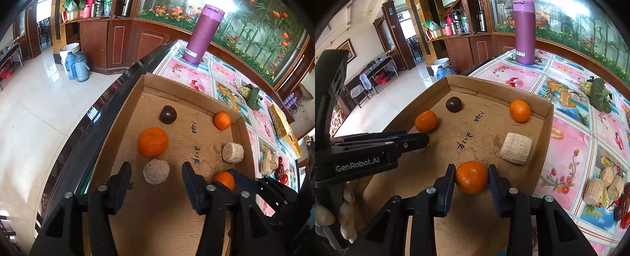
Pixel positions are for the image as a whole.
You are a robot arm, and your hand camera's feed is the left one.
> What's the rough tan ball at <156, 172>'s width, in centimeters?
about 2.7 cm
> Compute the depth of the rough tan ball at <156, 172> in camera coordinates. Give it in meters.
about 0.116 m
